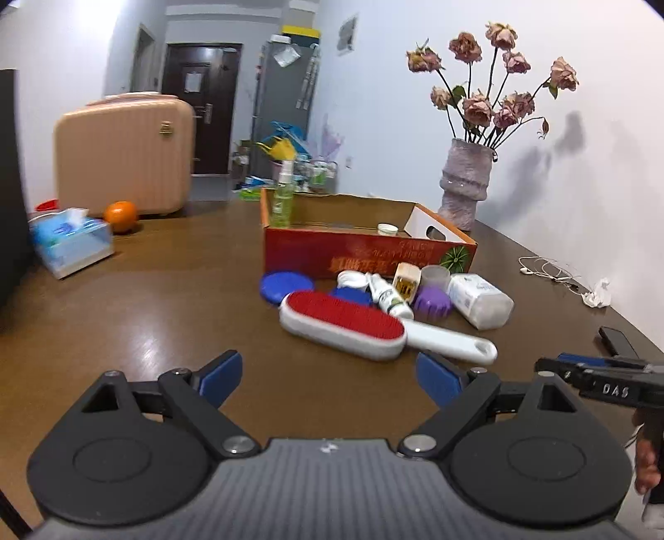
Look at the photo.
Q1. Tell me if pixel (x=203, y=153) is nearer to the camera than 8000 millimeters.
A1. yes

Q2. Along the viewing direction, how far away is pixel (x=514, y=202)? A rough figure will do.
A2. About 808 millimeters from the camera.

Q3. what depth is pixel (x=375, y=20) at
A rough figure will do.
A3. It's roughly 1493 millimeters from the lens.

Q4. How much distance lies between pixel (x=147, y=281) and pixel (x=537, y=254), point to point? A rough figure will do.
A4. Straight line: 916 millimeters.

Q5. Can you tell how far pixel (x=537, y=254) is from the camera? A rough figure will do.
A5. 742 millimeters.

Q6. Give the depth of pixel (x=371, y=370) relative to the camera. A rough figure will do.
A6. Approximately 282 millimeters.

